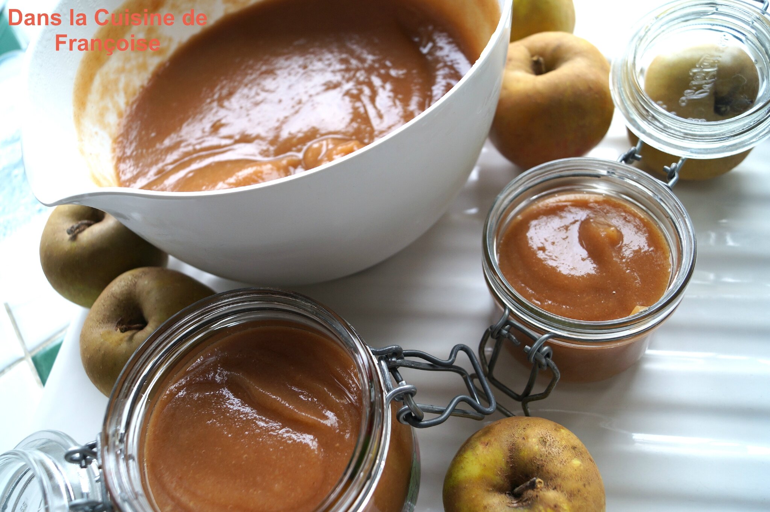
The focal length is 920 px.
The distance between the camera and the glass jar rim at column 587, row 326 comes out to 39 cm.
From the viewpoint of this photo, the glass jar at column 578, row 334 is 40 cm away.
The smooth brown puree at column 586, row 256 has a depth from the camera of 42 cm.
Measured from the camera, the metal wire clasp at column 431, row 364 is 41 cm away.
Along the camera's viewing axis, the russet apple at column 551, row 100 is 47 cm out.
